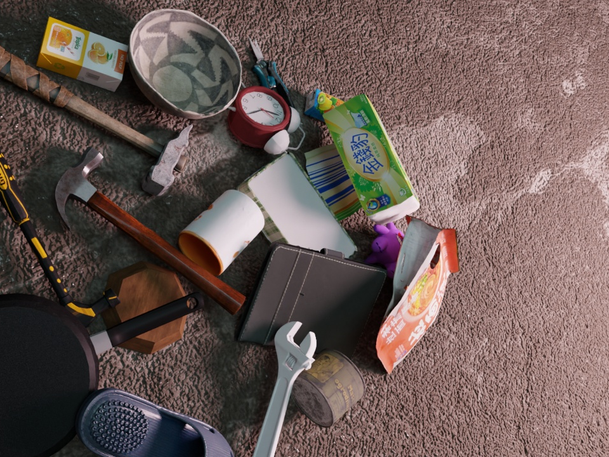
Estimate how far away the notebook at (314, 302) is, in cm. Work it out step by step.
Edges: (256, 284), (365, 325)
True size ≈ 17.5 cm
Size in pixels = √((365 - 256)² + (325 - 284)²) = 116 px
Focal length ≈ 580 px
Distance from the camera = focal length · true size / size in pixels = 580 · 17.5 / 116 = 87.5 cm
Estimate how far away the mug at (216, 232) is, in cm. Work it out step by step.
Edges: (192, 261), (253, 200)
True size ≈ 12.6 cm
Size in pixels = √((253 - 192)² + (261 - 200)²) = 86 px
Distance from the camera = focal length · true size / size in pixels = 580 · 12.6 / 86 = 85.0 cm
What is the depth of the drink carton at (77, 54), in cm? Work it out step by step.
Edges: (42, 40), (124, 68)
True size ≈ 12.4 cm
Size in pixels = √((124 - 42)² + (68 - 40)²) = 87 px
Distance from the camera = focal length · true size / size in pixels = 580 · 12.4 / 87 = 82.7 cm
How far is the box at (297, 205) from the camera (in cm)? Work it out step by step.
Edges: (278, 157), (348, 257)
True size ≈ 19.6 cm
Size in pixels = √((348 - 278)² + (257 - 157)²) = 122 px
Distance from the camera = focal length · true size / size in pixels = 580 · 19.6 / 122 = 93.2 cm
